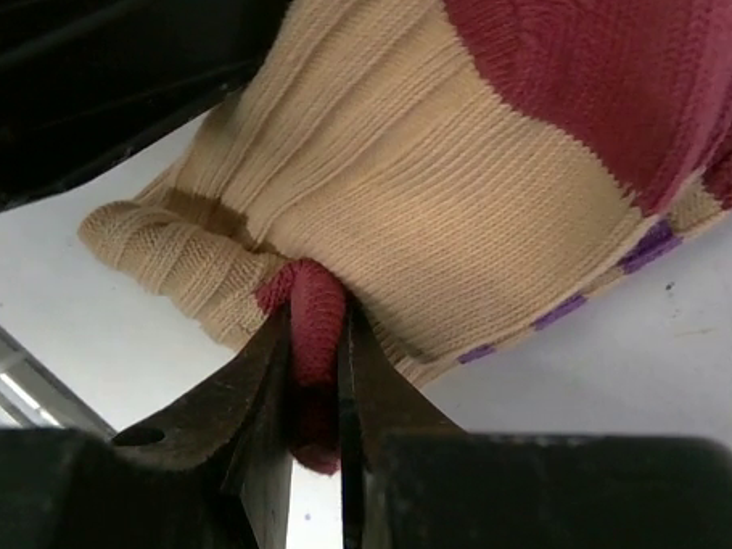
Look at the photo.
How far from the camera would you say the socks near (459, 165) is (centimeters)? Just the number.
12.0
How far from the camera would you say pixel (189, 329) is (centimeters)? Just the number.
18.9
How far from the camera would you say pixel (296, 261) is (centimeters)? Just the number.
14.3
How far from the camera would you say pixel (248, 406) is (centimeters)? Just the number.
8.7
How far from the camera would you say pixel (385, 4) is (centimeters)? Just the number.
11.2
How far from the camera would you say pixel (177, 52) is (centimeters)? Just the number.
10.5
